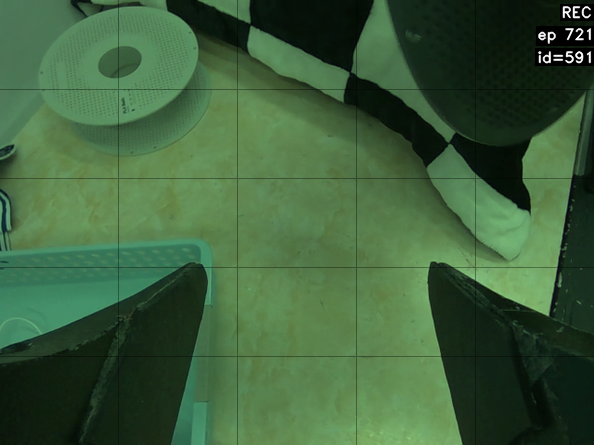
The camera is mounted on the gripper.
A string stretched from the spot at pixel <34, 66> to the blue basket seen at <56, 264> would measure 355 mm.
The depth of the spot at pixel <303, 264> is 454 mm.
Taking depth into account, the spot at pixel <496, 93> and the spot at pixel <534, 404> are 96 mm apart.
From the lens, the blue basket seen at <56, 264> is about 412 mm away.
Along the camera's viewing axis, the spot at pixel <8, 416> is 57 mm out.
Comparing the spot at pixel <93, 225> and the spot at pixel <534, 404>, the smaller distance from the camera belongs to the spot at pixel <534, 404>.
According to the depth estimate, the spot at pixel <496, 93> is 128 mm from the camera.
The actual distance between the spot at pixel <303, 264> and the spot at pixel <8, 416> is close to 400 mm.
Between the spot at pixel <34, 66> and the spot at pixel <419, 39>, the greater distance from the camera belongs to the spot at pixel <34, 66>.
